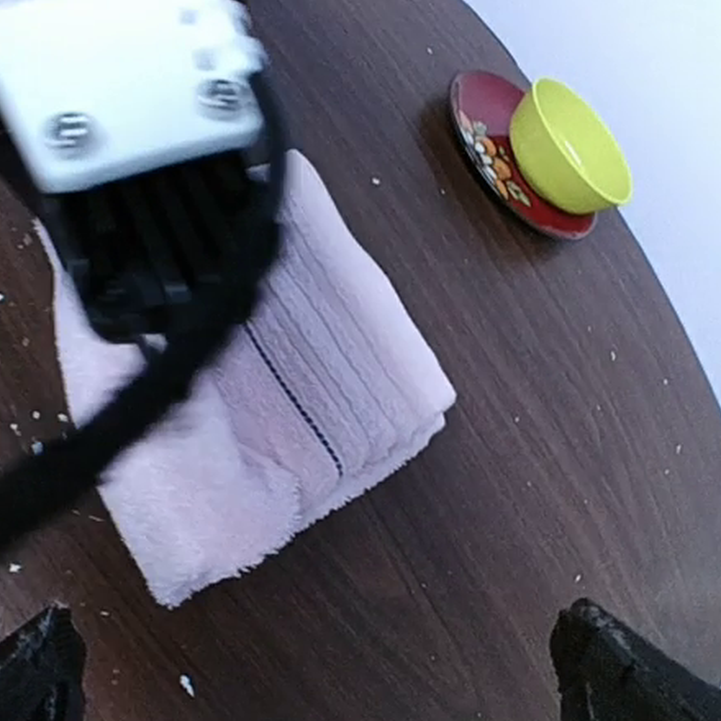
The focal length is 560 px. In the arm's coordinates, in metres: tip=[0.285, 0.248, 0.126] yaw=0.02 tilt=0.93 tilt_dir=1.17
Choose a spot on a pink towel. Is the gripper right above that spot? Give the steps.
Pink towel: pixel (326, 392)
Going straight down, the gripper lands at: (172, 608)
Gap right in the image ≈ 0.053 m
Gap up in the image ≈ 0.085 m
Image right, in the arm's axes = (cos(yaw), sin(yaw)) = (cos(0.02), sin(0.02)) = (1.000, 0.020)
Image up, in the arm's axes = (-sin(yaw), cos(yaw)) = (-0.020, 1.000)
Move = gap right · image right + gap up · image up = 0.053 · (1.000, 0.020) + 0.085 · (-0.020, 1.000) = (0.051, 0.086) m
Target = tip + move = (0.285, 0.248) + (0.051, 0.086) = (0.336, 0.334) m
Length of the move = √(0.051² + 0.086²) = 0.100 m
Lined up (within 0.02 m)? 0.100 ≥ 0.02, so no
